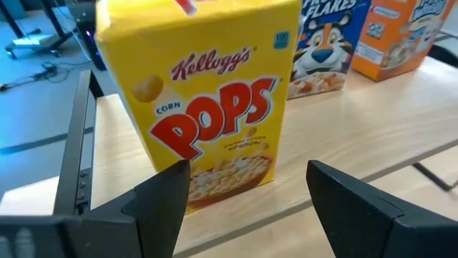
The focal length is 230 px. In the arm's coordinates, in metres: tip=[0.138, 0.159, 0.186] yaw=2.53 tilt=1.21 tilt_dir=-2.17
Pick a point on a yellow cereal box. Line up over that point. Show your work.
Yellow cereal box: at (197, 56)
Going straight down, the gripper lands at: (250, 227)
Error right in the picture ≈ -0.020 m
Error up in the picture ≈ 0.013 m
Picture right, in the arm's axes = (cos(yaw), sin(yaw)) = (cos(2.53), sin(2.53)) = (-0.819, 0.574)
Picture up, in the arm's axes = (-sin(yaw), cos(yaw)) = (-0.574, -0.819)
Move = error right × picture right + error up × picture up = -0.020 × (-0.819, 0.574) + 0.013 × (-0.574, -0.819) = (0.009, -0.022) m
Target = tip + move = (0.138, 0.159) + (0.009, -0.022) = (0.147, 0.137) m
Distance to move = √(0.009² + (-0.022)²) = 0.024 m
Lined up before the move (within 0.02 m)? 0.024 ≥ 0.02, so no
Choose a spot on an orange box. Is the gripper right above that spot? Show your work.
Orange box: at (404, 22)
Going straight down, the gripper lands at: (250, 227)
Error right in the picture ≈ 0.152 m
Error up in the picture ≈ 0.157 m
Picture right, in the arm's axes = (cos(yaw), sin(yaw)) = (cos(2.53), sin(2.53)) = (-0.819, 0.574)
Picture up, in the arm's axes = (-sin(yaw), cos(yaw)) = (-0.574, -0.819)
Move = error right × picture right + error up × picture up = 0.152 × (-0.819, 0.574) + 0.157 × (-0.574, -0.819) = (-0.215, -0.041) m
Target = tip + move = (0.138, 0.159) + (-0.215, -0.041) = (-0.077, 0.118) m
Distance to move = √((-0.215)² + (-0.041)²) = 0.219 m
Lined up (within 0.02 m)? 0.219 ≥ 0.02, so no
